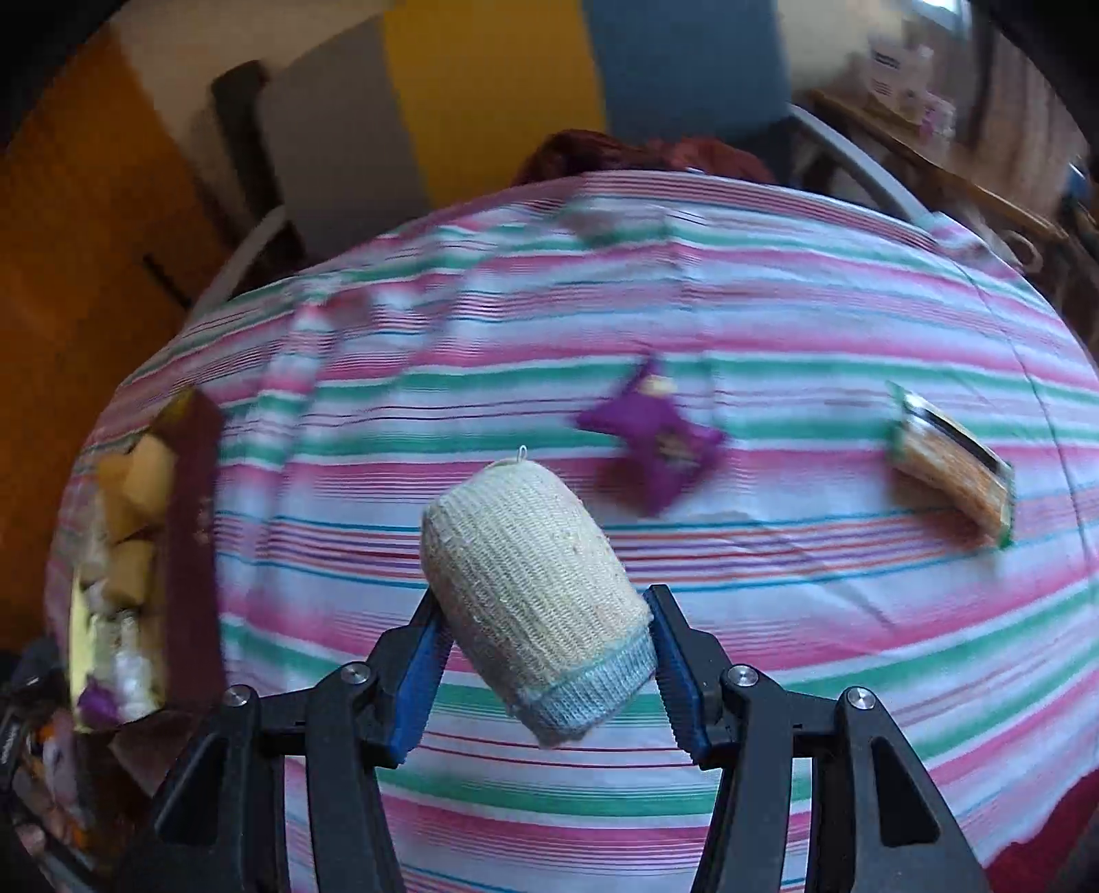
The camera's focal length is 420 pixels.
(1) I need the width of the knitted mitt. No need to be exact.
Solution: About 0.05 m.
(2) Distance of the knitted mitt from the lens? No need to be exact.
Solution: About 0.09 m.
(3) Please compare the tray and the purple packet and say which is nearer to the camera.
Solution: The purple packet.
